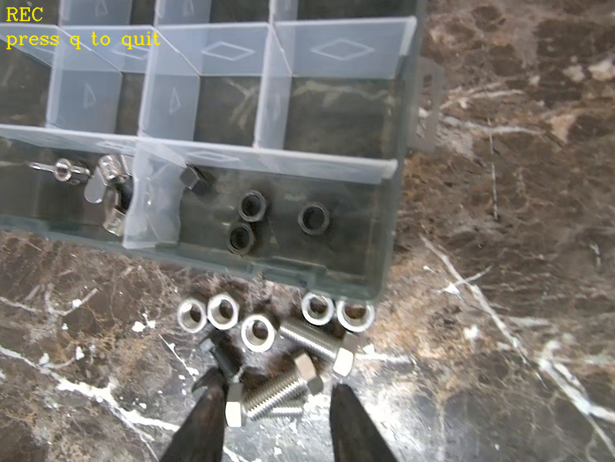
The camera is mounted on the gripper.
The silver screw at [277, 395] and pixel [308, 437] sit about 4.7 cm from each other.
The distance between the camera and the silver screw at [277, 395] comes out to 18.6 cm.
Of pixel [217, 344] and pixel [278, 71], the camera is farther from pixel [217, 344].
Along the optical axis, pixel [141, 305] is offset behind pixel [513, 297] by 3.7 cm.
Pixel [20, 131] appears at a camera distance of 18.6 cm.
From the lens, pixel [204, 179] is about 20.6 cm away.
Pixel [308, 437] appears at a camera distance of 20.7 cm.
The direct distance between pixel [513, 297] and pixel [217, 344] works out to 19.0 cm.
